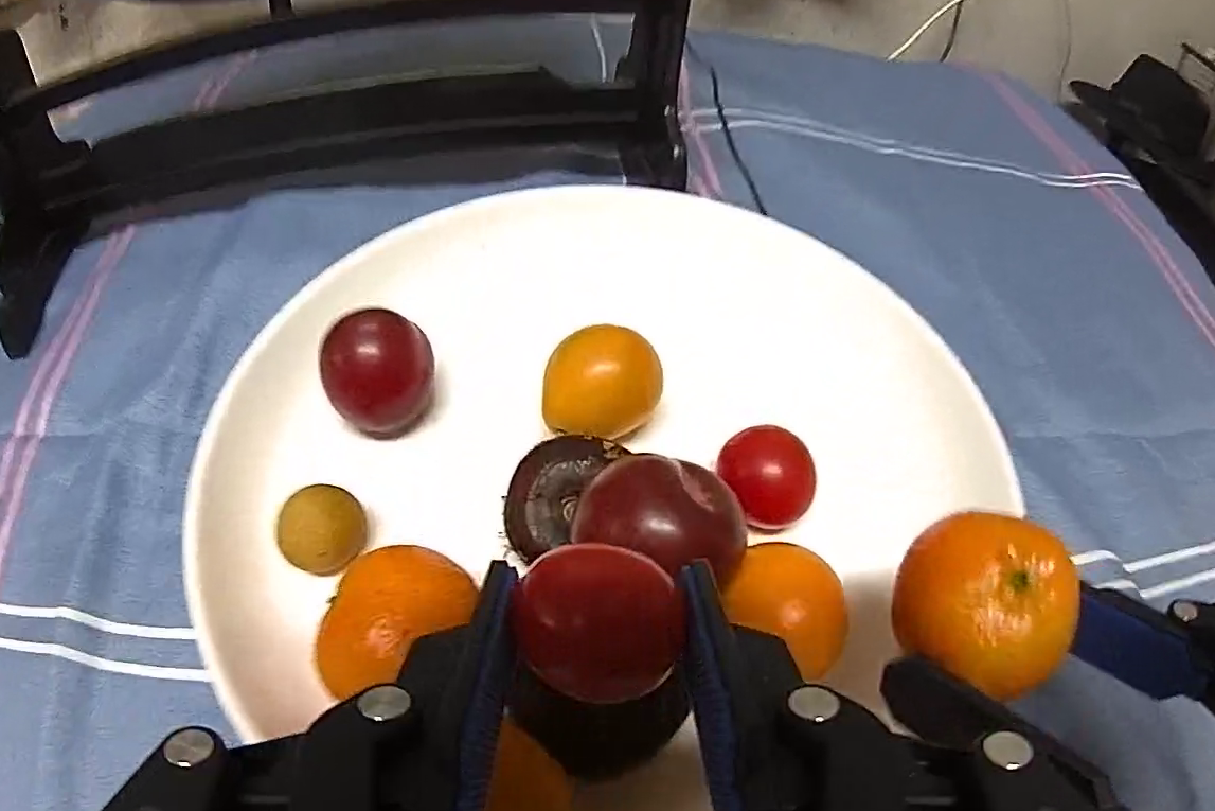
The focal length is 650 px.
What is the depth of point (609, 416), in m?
0.197
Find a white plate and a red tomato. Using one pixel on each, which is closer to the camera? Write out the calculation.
White plate: at (762, 323), depth ≈ 24.8 cm
Red tomato: at (767, 466), depth ≈ 18.4 cm
Comparison: 18.4 < 24.8
Answer: red tomato
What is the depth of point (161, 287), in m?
0.256
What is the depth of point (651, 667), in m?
0.108
